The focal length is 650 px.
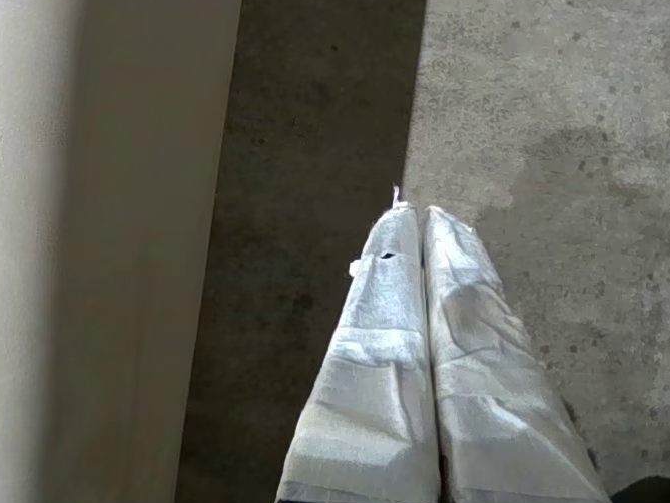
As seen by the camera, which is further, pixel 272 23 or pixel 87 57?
pixel 272 23

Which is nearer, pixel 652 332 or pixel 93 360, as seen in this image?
pixel 93 360

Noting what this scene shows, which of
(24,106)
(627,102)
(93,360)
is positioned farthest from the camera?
(627,102)

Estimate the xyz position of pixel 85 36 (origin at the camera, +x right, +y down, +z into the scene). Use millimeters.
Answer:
(-59, -51, 156)

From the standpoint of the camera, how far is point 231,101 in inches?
22.33

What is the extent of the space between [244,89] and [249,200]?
9.7cm

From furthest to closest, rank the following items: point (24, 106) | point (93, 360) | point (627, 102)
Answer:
point (627, 102) → point (93, 360) → point (24, 106)

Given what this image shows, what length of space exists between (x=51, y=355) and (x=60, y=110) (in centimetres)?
5.8

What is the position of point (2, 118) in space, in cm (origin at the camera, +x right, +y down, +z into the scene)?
(-7.1, -2.8, 14.2)

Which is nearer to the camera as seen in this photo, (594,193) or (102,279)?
(102,279)

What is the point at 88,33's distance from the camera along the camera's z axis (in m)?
0.16

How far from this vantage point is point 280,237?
568 millimetres

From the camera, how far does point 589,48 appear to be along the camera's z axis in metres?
0.56

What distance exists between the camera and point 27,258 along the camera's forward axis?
0.15 meters

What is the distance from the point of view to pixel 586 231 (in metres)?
0.56

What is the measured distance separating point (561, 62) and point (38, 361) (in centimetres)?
52.4

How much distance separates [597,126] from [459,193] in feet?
0.45

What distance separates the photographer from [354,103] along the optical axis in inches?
22.26

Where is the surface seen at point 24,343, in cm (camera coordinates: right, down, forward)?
(-7.2, 2.1, 15.1)

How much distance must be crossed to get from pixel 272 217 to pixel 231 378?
0.14 metres

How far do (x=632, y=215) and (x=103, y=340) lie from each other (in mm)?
499

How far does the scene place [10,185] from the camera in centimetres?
14.4

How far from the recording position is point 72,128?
0.510 ft
